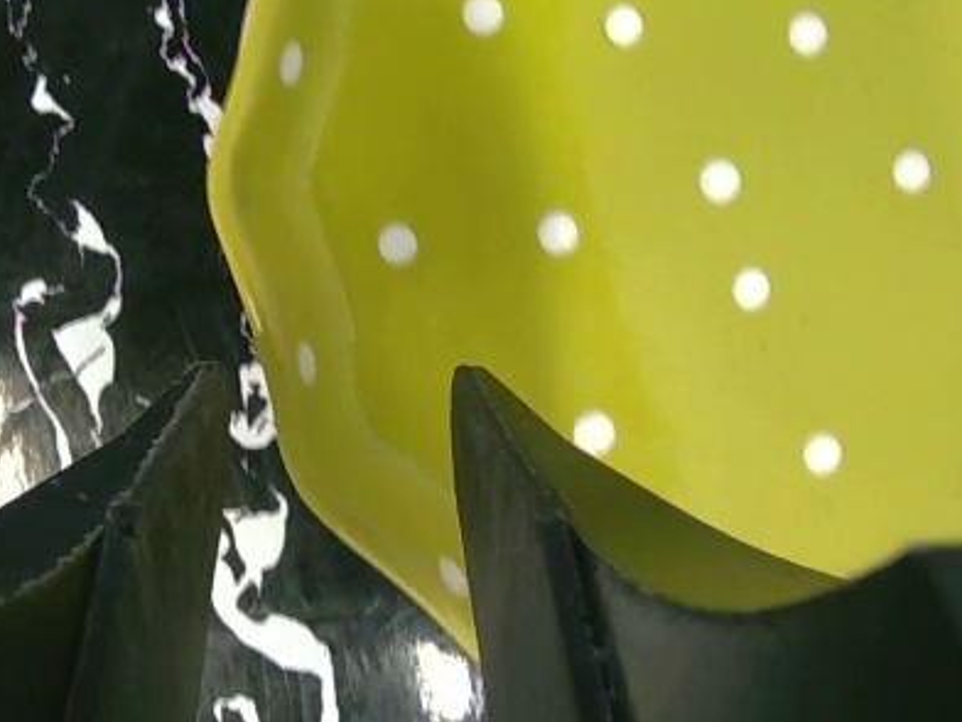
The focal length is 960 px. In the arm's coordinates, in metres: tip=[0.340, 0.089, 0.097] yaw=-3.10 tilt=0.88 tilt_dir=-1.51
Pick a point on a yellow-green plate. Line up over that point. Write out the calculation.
Yellow-green plate: pixel (708, 82)
Spot straight below the gripper: (339, 380)
Offset right in the picture ≈ 0.066 m
Offset up in the picture ≈ 0.052 m
Picture right, in the arm's axes = (cos(yaw), sin(yaw)) = (cos(-3.10), sin(-3.10)) = (-0.999, -0.042)
Picture up, in the arm's axes = (-sin(yaw), cos(yaw)) = (0.042, -0.999)
Move = offset right * picture right + offset up * picture up = 0.066 * (-0.999, -0.042) + 0.052 * (0.042, -0.999) = (-0.064, -0.055) m
Target = tip + move = (0.340, 0.089) + (-0.064, -0.055) = (0.276, 0.034) m
Length of the move = sqrt((-0.064)^2 + (-0.055)^2) = 0.084 m
Lined up to begin with (within 0.02 m)? 0.084 >= 0.02, so no
